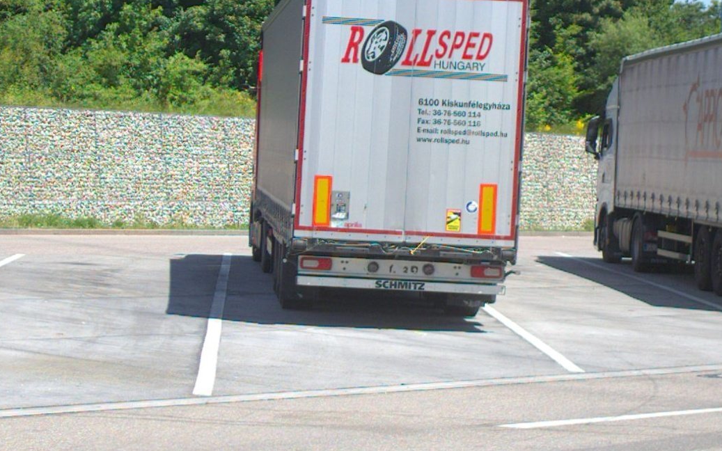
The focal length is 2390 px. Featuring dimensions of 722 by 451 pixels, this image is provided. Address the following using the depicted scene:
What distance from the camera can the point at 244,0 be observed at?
58593 millimetres

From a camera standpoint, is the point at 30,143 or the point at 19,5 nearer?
the point at 30,143

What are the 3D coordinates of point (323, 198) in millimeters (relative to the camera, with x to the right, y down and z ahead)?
(-419, -306, 26822)

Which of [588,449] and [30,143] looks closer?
[588,449]

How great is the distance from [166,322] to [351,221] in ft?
7.88

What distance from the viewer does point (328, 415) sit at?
1736 cm

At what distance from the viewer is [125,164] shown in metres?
53.1

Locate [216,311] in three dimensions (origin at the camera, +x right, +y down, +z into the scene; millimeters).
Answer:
(-1697, 1010, 28038)

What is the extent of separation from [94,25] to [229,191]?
5247 millimetres

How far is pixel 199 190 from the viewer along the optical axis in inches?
2154

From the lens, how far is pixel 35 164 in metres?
51.2

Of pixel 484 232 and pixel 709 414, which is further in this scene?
pixel 484 232

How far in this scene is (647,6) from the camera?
71354mm

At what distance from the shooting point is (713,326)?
2960 cm

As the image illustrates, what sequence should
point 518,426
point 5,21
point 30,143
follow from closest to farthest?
point 518,426, point 30,143, point 5,21

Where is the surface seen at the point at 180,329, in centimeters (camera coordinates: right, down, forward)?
(-191, 109, 2519)

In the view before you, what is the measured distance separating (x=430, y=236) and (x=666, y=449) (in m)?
11.9

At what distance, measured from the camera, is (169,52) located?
2265 inches

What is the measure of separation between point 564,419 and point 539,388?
308 cm

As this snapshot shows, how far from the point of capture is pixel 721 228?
1511 inches

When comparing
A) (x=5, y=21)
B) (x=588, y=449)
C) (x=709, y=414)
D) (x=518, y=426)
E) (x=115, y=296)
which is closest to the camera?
(x=588, y=449)

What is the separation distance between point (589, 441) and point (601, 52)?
5572cm

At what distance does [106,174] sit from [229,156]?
3773 millimetres
